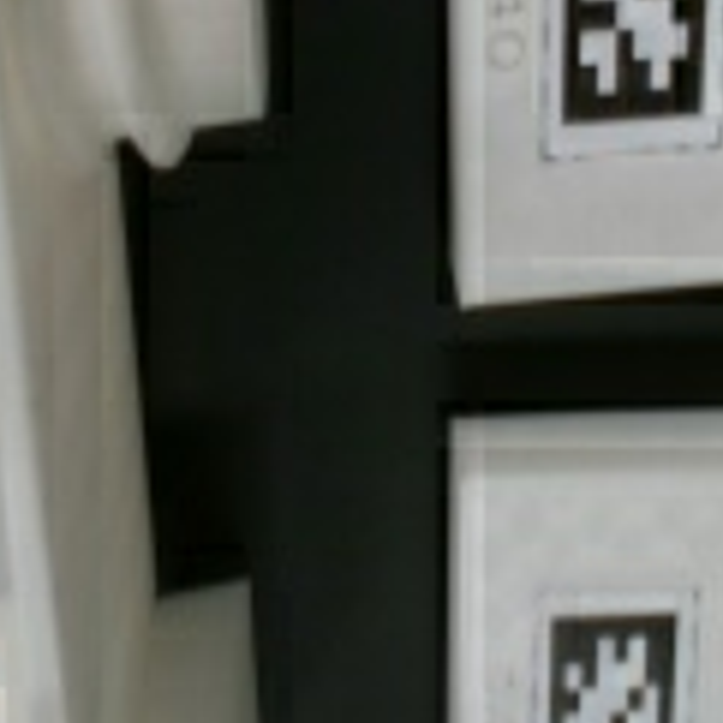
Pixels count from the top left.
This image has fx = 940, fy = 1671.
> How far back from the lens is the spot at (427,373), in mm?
Somewhere near 152 millimetres.
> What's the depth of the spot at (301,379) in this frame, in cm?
That's 15.1 centimetres.
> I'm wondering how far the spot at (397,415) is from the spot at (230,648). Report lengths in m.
Just about 0.033 metres.
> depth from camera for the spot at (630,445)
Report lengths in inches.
Approximately 5.8 inches.
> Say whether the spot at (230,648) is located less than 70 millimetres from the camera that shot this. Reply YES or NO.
NO.
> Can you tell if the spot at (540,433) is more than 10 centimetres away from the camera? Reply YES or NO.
YES.
